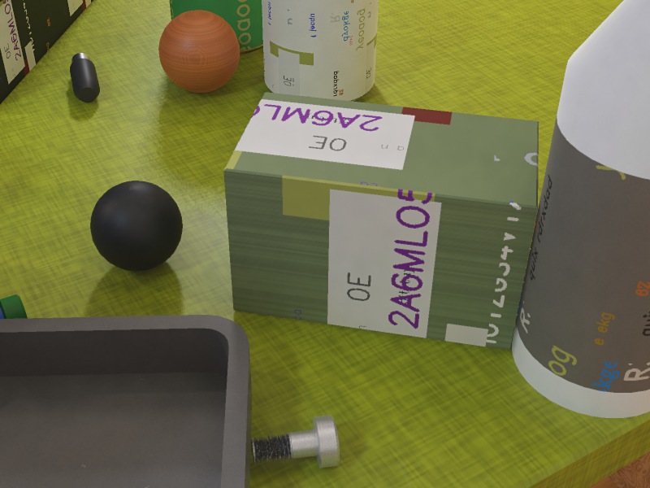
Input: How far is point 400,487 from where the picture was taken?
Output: 12.9in
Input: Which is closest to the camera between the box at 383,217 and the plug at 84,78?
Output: the box
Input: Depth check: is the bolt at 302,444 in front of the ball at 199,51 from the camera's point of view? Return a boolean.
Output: true
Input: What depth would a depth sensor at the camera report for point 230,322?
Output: 14.0in
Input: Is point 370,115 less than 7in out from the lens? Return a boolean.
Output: false
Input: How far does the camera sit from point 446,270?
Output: 14.3in
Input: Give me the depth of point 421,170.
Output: 14.0in
